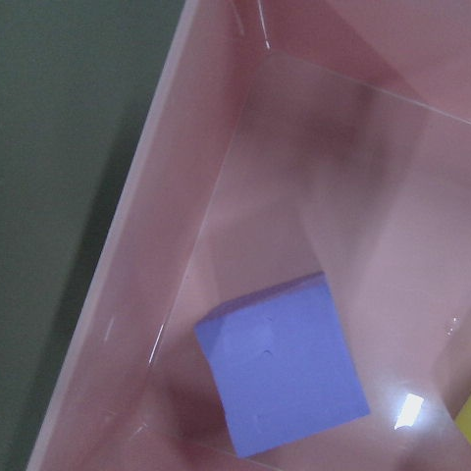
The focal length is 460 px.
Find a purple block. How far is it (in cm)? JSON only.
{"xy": [284, 378], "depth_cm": 19.2}
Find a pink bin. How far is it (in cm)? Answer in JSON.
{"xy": [136, 294], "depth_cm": 19.1}
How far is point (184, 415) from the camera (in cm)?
25.6
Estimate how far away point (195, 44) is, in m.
0.16
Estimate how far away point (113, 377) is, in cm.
20.0
